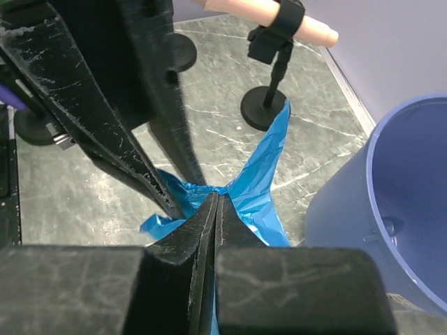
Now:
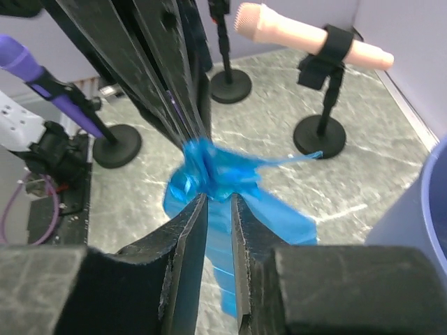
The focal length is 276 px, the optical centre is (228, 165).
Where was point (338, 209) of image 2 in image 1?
[284, 178]
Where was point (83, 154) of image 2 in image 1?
[3, 131]
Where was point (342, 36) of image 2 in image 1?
[294, 10]
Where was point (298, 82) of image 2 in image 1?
[248, 55]
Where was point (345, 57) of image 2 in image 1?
[296, 32]
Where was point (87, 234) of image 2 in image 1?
[20, 222]
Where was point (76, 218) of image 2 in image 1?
[3, 204]
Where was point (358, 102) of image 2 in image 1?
[301, 75]
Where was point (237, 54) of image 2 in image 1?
[180, 17]
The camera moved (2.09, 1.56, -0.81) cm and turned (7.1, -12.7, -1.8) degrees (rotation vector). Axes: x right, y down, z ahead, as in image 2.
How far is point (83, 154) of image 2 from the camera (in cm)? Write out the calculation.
In image 1: (3, 131)
Lens distortion: small
With the camera's turn undone = (3, 131) rotated by (-7.1, 12.7, 1.8) degrees = (92, 163)
Disparity in x = 92 - 83 = 9 px, too small to triangulate
Estimated depth ≈ 62.4 cm
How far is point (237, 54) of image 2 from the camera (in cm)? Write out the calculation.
In image 1: (180, 17)
Lens distortion: small
With the camera's turn undone = (180, 17) rotated by (-7.1, 12.7, 1.8) degrees = (246, 60)
Disparity in x = 246 - 237 = 9 px, too small to triangulate
Estimated depth ≈ 76.4 cm
